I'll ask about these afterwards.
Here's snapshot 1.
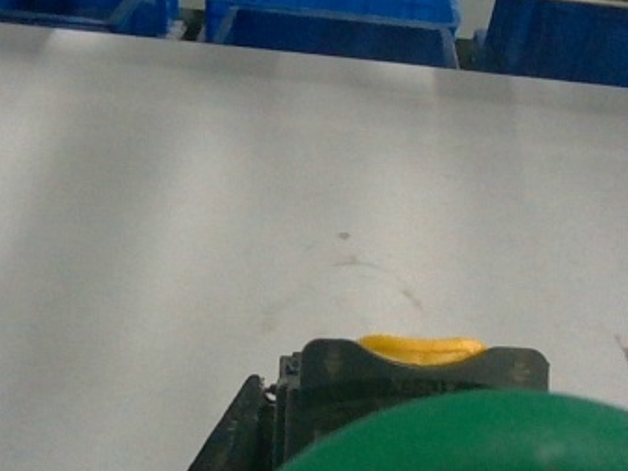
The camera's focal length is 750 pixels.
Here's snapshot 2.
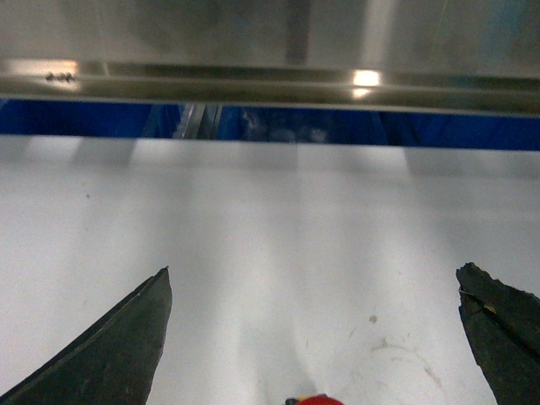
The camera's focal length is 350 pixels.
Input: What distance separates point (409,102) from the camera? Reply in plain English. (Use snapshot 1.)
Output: Point (409,102) has a depth from the camera of 50.8 cm.
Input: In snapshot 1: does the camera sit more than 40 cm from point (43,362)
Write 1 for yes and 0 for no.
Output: 0
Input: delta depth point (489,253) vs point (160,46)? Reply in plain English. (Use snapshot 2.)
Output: Point (489,253) is more remote from the camera than point (160,46) by 5.6 cm.
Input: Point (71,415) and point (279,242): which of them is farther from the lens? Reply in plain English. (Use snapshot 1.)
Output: Comparing point (279,242) and point (71,415), the more distant object is point (279,242).
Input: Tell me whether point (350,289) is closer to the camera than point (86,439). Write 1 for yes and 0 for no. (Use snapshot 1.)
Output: 0
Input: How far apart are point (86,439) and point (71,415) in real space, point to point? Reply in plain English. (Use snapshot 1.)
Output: The Euclidean distance from point (86,439) to point (71,415) measures 1.4 cm.
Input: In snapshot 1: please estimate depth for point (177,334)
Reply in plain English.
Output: Point (177,334) lies at roughly 35.6 cm from the camera.
